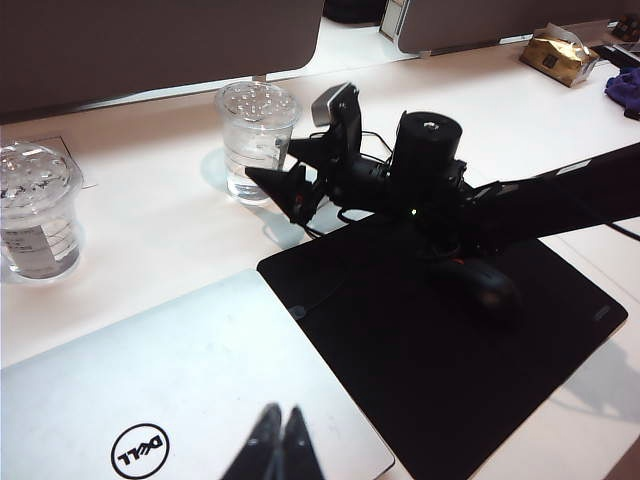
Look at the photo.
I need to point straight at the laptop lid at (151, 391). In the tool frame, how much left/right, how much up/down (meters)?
Go 0.136 m to the left and 0.206 m down.
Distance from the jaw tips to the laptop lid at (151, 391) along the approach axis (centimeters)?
Close to 19.8 cm.
